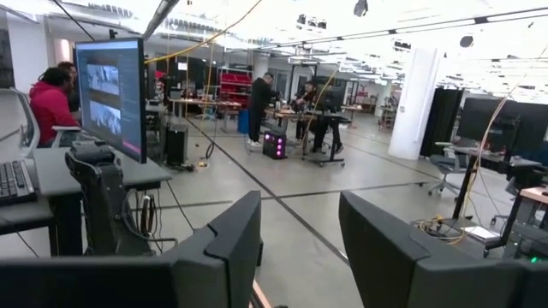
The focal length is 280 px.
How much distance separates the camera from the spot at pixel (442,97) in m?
5.85 meters.
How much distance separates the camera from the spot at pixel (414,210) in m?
3.87 meters.
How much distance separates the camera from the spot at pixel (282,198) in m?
3.69 meters.
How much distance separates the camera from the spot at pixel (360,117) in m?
6.99 meters.
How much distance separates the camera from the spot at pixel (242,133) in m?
6.65 meters.
